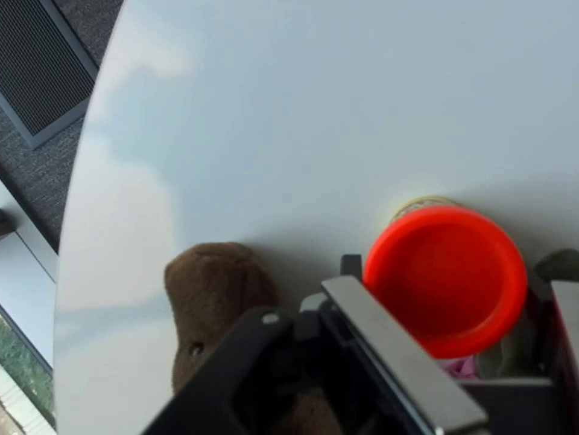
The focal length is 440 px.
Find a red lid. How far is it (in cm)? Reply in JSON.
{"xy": [446, 278], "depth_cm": 14.5}
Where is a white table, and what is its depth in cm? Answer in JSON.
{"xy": [386, 90], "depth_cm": 18.1}
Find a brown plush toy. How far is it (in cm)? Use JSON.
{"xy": [217, 296], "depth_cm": 16.3}
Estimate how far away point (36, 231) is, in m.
1.004
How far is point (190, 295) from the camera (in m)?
0.162
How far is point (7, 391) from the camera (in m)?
1.203
